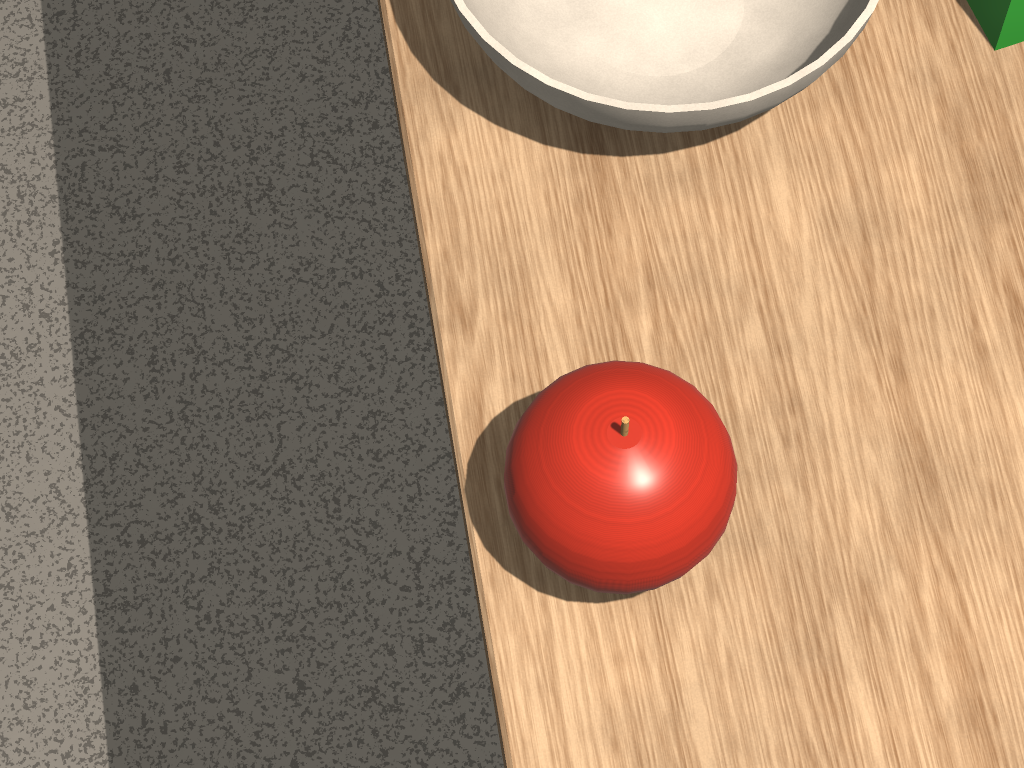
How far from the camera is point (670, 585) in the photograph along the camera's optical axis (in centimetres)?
79.9

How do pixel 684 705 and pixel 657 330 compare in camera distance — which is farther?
pixel 657 330

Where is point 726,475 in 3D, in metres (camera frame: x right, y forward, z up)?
(0.071, 0.758, -0.030)

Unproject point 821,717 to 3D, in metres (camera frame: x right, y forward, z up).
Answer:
(0.106, 0.778, -0.114)

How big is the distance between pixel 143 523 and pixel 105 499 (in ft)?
0.124

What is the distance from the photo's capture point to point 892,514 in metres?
0.810

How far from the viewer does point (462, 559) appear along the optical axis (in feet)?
5.878

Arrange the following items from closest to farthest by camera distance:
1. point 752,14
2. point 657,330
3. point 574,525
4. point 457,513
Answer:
point 574,525 < point 657,330 < point 752,14 < point 457,513

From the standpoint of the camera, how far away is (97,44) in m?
2.001

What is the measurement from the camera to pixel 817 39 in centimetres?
87.0

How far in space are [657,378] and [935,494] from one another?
0.122 metres

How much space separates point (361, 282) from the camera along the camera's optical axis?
6.227 feet

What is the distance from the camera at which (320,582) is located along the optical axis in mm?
1784

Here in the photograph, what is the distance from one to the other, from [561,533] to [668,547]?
0.035 m

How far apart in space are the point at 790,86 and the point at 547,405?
0.155m

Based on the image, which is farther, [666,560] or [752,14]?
[752,14]

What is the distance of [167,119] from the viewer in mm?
1968

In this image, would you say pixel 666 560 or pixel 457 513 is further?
pixel 457 513

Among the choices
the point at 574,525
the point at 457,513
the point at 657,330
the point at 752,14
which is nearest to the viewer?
the point at 574,525

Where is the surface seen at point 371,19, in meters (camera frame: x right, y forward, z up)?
(-0.124, 2.011, 0.322)

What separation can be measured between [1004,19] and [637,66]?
0.142m

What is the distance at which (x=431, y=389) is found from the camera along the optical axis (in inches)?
73.04
